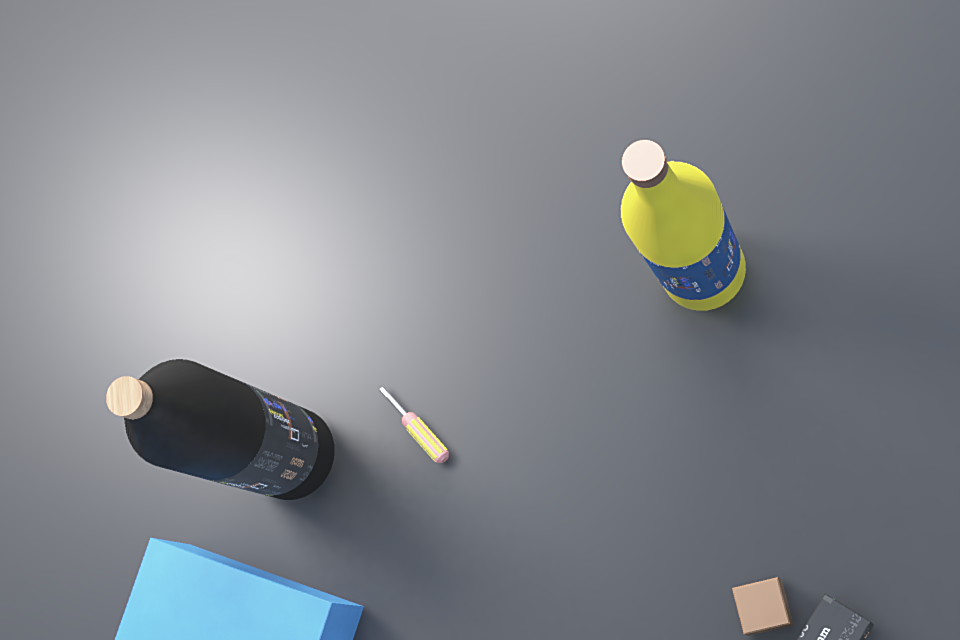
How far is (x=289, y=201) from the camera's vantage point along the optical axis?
145.0 cm

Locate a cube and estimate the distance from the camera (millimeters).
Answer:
(762, 606), 1200 millimeters

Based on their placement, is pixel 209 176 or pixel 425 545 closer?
pixel 425 545

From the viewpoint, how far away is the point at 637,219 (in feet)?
3.67

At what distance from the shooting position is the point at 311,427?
133.4 cm

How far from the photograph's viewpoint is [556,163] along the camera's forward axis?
1379mm

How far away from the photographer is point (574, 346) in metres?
1.33

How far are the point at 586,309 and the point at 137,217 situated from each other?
1.575 feet

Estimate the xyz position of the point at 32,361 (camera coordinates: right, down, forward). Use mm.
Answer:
(-453, 42, 1492)

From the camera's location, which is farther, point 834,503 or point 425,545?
point 425,545

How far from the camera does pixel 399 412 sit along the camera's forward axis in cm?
135.7

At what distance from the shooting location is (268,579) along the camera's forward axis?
1289 mm

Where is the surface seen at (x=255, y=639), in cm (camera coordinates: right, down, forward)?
(-19.4, 27.6, 127.4)

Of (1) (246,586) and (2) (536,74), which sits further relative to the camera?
(2) (536,74)

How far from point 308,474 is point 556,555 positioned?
23.6 cm

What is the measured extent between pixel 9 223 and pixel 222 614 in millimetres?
510

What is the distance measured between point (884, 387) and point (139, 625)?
682mm

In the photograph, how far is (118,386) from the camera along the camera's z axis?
3.615ft
